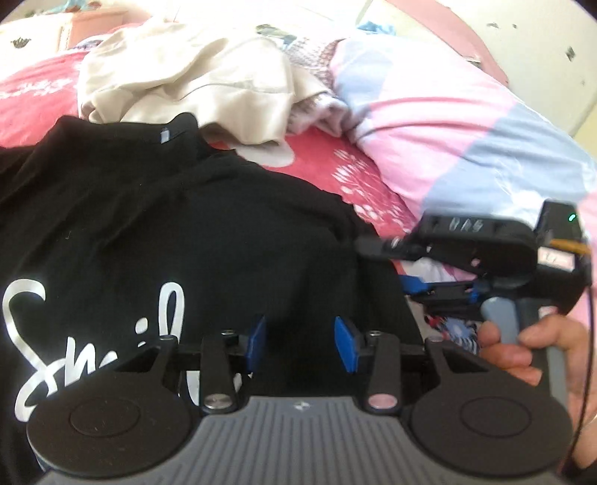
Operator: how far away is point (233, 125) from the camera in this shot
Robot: 286 mm.
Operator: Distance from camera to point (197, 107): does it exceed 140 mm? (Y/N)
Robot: Y.
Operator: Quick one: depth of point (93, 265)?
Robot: 140 mm.
